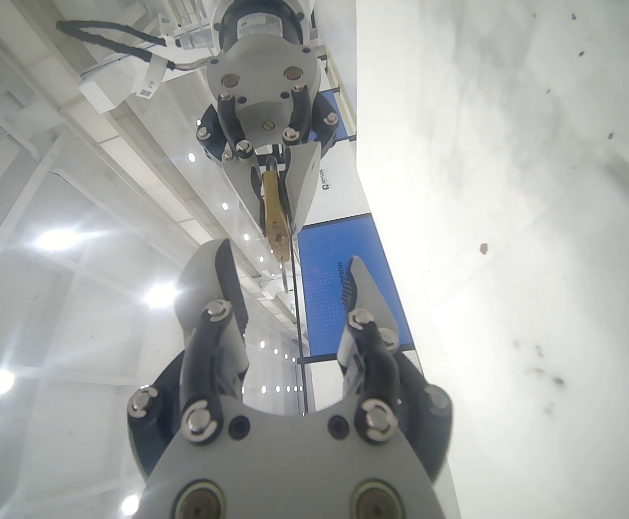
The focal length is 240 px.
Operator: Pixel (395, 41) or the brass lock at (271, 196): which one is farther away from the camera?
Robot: pixel (395, 41)
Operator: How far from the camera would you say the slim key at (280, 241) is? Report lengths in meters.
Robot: approx. 0.13 m
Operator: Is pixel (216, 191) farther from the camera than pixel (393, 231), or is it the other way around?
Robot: pixel (216, 191)
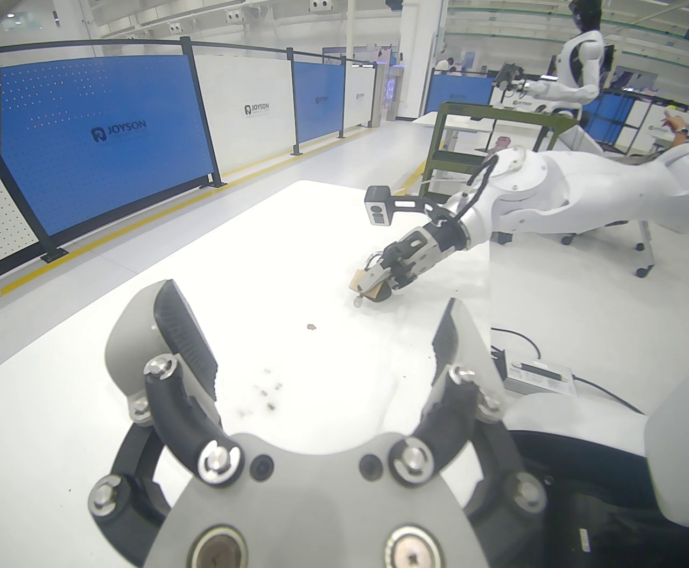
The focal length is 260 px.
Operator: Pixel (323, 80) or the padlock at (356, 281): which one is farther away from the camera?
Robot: pixel (323, 80)
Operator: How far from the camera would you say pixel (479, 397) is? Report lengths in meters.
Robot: approx. 0.08 m
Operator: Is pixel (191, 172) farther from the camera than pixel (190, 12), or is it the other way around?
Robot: pixel (190, 12)
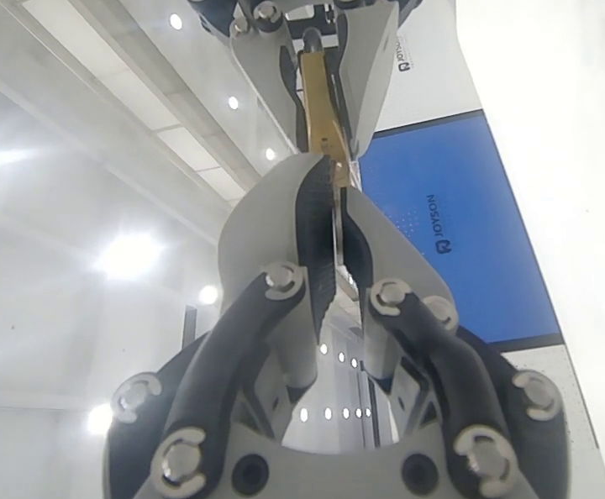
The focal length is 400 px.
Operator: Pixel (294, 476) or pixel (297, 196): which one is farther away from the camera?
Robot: pixel (297, 196)
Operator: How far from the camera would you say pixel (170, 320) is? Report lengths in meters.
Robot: approx. 5.00 m
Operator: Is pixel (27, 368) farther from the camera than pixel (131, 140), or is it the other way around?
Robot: pixel (131, 140)
